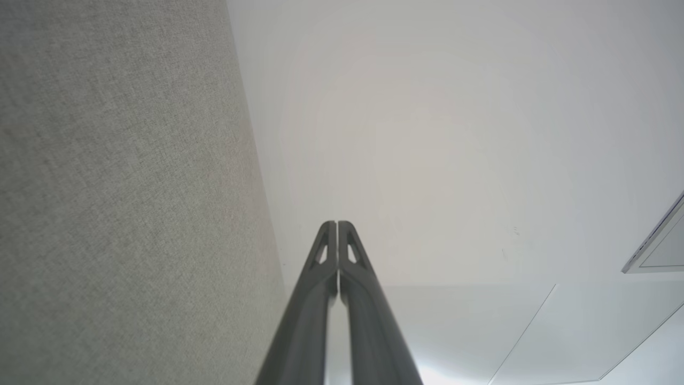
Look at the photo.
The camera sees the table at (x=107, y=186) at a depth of 14.7 centimetres.
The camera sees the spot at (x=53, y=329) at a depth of 11.9 centimetres.
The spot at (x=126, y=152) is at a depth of 15.9 centimetres.
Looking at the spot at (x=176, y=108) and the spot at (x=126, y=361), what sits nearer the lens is the spot at (x=126, y=361).
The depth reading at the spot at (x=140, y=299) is 16.8 centimetres.
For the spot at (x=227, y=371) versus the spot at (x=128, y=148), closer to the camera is the spot at (x=128, y=148).
